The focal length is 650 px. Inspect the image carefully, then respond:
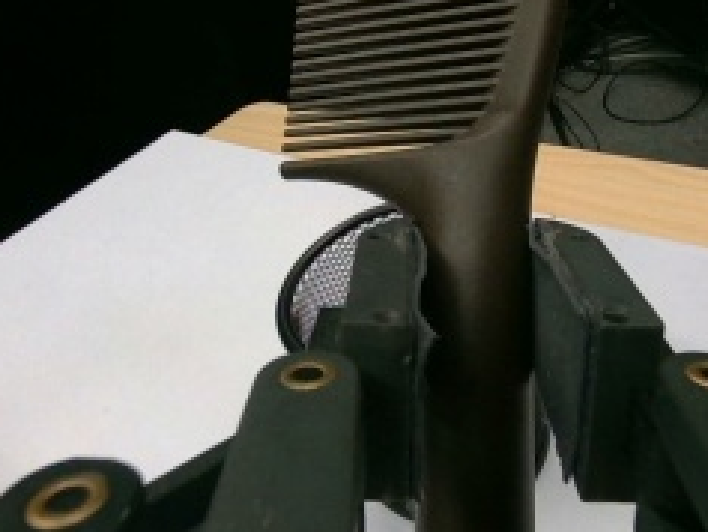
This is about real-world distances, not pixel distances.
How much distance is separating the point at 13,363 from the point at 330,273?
26.9 cm

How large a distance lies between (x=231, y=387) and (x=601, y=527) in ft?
0.65

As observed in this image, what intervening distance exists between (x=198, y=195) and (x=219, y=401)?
0.22 meters

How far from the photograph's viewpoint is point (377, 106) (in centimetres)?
9.0

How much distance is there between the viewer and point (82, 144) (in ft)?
4.25

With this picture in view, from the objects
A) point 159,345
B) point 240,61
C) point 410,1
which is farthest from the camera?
point 240,61

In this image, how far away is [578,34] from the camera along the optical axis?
1.80m

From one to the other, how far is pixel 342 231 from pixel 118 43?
1228 millimetres

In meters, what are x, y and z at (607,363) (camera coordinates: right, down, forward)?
(0.028, 0.011, 0.069)

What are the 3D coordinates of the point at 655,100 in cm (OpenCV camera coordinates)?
(76.2, -41.9, 155.4)

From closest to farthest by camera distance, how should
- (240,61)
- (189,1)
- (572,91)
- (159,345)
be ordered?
(159,345) < (189,1) < (240,61) < (572,91)

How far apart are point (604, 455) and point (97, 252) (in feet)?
1.57

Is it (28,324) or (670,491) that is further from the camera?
(28,324)

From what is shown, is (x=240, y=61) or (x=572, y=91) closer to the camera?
(x=240, y=61)

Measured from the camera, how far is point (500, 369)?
0.09 m

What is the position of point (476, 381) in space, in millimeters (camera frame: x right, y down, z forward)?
(16, 15, 86)

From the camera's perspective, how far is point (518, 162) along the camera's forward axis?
0.08 metres

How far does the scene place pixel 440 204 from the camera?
8.4cm

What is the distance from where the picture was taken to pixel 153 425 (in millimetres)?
349

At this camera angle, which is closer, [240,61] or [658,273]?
[658,273]

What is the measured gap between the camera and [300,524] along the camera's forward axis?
0.05 metres

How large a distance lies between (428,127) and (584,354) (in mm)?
36

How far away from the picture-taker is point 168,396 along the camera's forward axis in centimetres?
36.2
